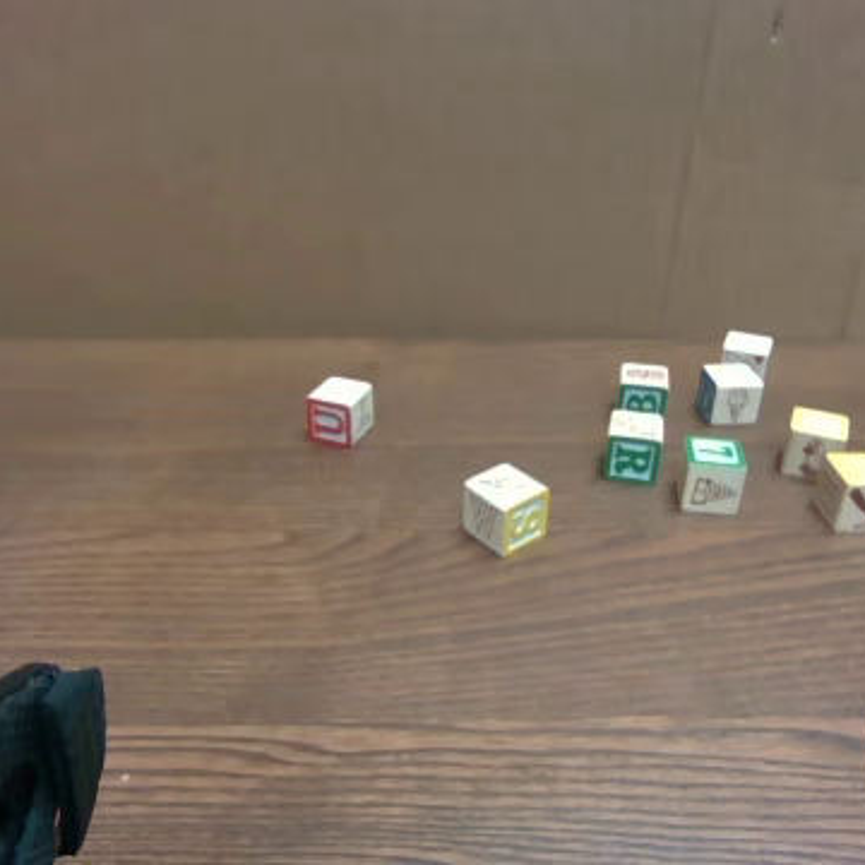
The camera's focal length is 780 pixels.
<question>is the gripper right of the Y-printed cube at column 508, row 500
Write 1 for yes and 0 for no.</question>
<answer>0</answer>
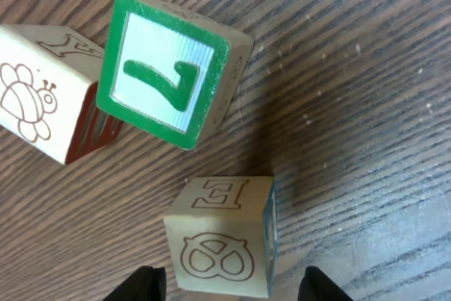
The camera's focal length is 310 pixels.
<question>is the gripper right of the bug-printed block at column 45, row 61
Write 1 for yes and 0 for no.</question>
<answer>1</answer>
